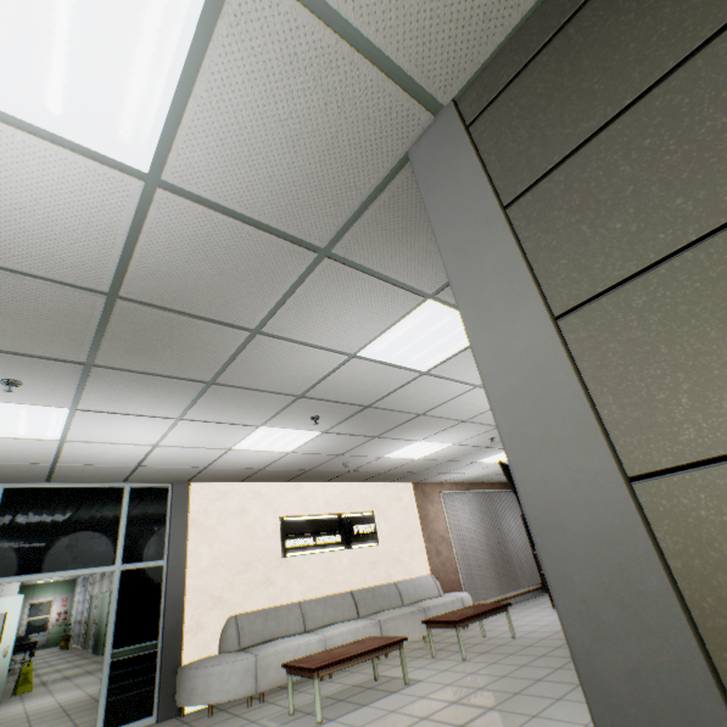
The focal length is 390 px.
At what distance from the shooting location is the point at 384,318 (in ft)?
10.6

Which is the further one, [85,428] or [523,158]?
[85,428]

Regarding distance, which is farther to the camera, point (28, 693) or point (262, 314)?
point (28, 693)

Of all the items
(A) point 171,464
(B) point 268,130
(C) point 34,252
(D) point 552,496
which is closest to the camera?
(D) point 552,496

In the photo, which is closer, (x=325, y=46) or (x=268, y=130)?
(x=325, y=46)

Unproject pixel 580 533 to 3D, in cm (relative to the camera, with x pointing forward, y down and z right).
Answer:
(105, 45, 58)

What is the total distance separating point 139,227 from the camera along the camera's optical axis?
6.84ft

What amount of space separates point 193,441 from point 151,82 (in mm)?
4447

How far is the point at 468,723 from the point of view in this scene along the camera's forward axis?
3.83 m

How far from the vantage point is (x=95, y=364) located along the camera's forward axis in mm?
3186

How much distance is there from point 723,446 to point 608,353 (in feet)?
1.07

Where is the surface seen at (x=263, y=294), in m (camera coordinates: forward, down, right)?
(2.72, -0.49, -0.70)

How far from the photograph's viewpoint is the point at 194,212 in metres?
2.05

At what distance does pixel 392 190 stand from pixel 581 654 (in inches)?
81.5

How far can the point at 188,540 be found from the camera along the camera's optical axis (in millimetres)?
6540

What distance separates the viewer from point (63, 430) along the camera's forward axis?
4224 mm

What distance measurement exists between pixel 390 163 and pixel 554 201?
38.0 inches

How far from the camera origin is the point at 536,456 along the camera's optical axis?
46.4 inches

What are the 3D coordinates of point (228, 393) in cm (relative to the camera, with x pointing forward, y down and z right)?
(403, 32, -141)

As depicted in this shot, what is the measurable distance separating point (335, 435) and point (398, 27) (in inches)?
196

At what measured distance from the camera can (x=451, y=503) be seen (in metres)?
11.0

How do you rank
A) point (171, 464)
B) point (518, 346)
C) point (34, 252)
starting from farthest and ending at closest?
point (171, 464)
point (34, 252)
point (518, 346)

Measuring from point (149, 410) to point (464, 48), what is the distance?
4089 millimetres
